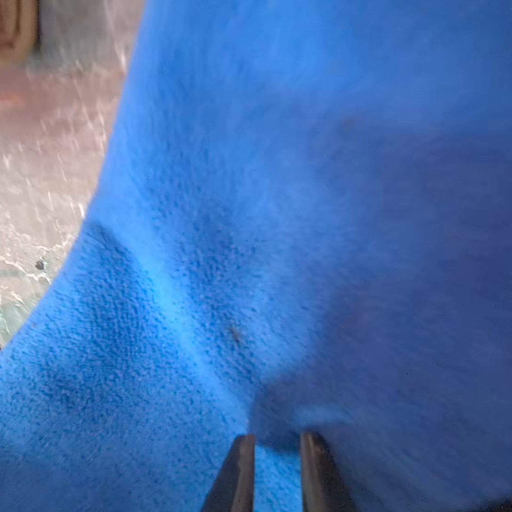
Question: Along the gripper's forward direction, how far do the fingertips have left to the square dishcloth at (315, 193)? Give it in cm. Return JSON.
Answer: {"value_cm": 1.1}

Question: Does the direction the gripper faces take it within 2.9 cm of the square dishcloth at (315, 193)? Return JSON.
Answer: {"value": false}

